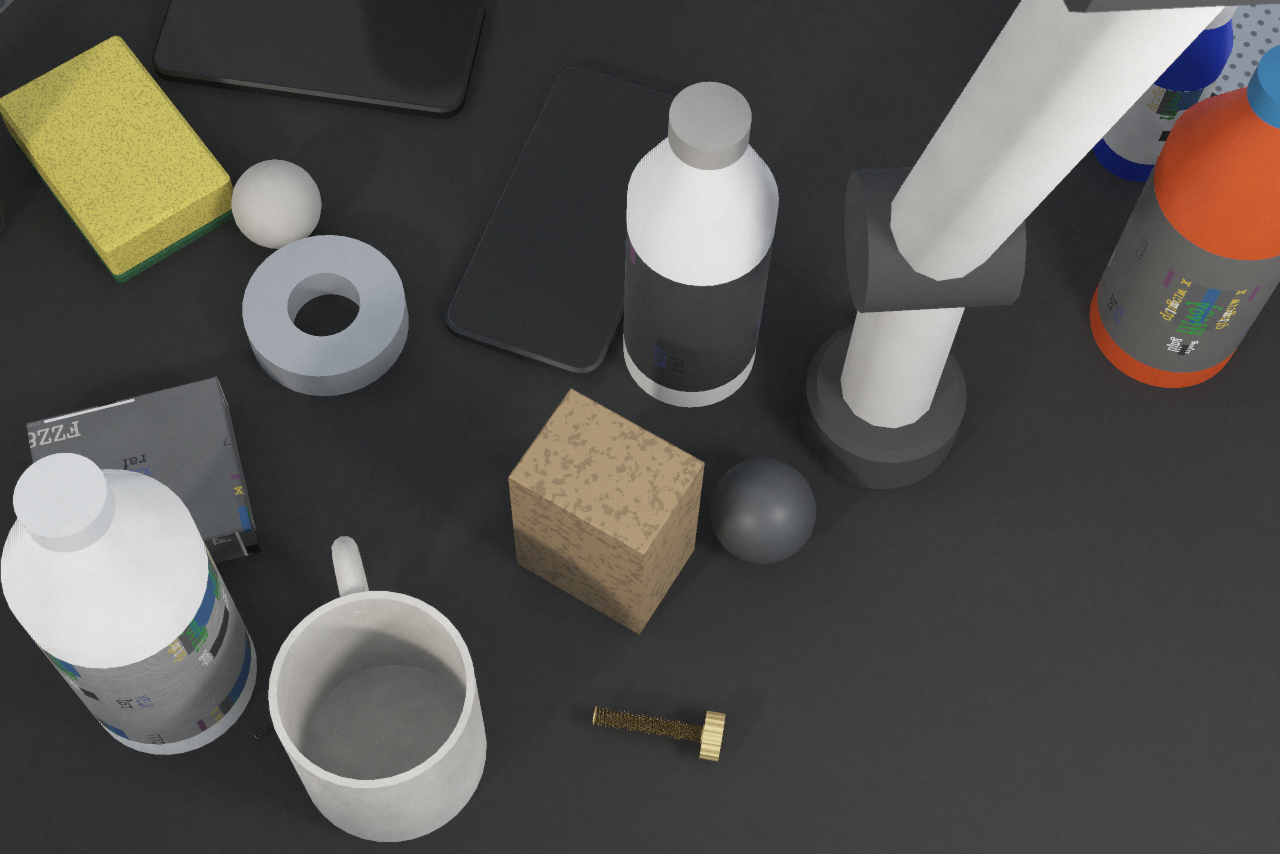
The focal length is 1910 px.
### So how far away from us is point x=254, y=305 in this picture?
Along the camera's viewing axis, point x=254, y=305 is 83.7 cm out.

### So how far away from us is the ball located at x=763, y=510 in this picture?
Along the camera's viewing axis, the ball located at x=763, y=510 is 77.4 cm out.

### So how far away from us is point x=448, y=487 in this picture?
Along the camera's viewing axis, point x=448, y=487 is 82.2 cm out.

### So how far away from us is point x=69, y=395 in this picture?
Along the camera's viewing axis, point x=69, y=395 is 83.8 cm out.

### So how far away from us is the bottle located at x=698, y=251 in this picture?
Along the camera's viewing axis, the bottle located at x=698, y=251 is 72.6 cm out.

